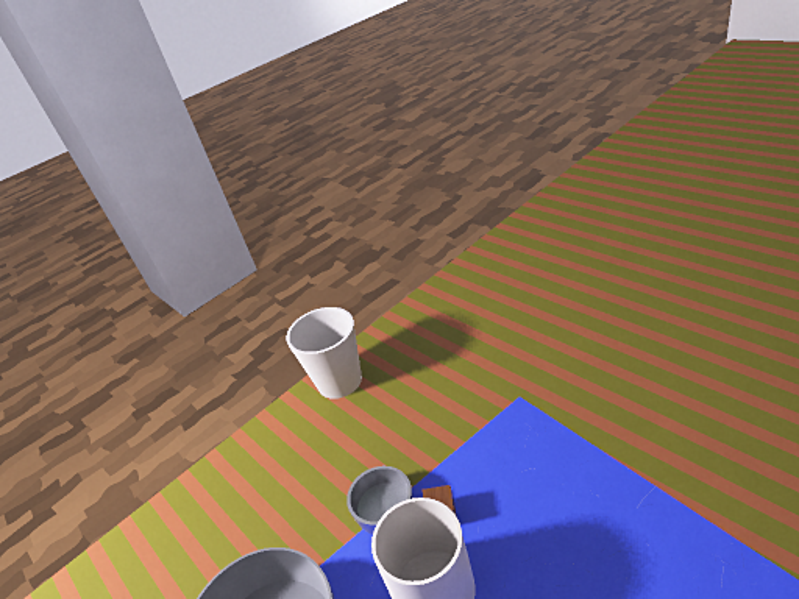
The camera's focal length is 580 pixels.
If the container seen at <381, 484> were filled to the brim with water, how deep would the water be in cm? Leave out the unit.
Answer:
2.0
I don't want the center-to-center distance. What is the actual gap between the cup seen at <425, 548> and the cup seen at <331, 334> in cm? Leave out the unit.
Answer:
20.5
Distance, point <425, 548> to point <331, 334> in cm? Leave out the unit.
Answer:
27.8
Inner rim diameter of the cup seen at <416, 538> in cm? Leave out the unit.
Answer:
6.4
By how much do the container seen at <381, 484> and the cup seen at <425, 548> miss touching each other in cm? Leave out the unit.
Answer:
2.6
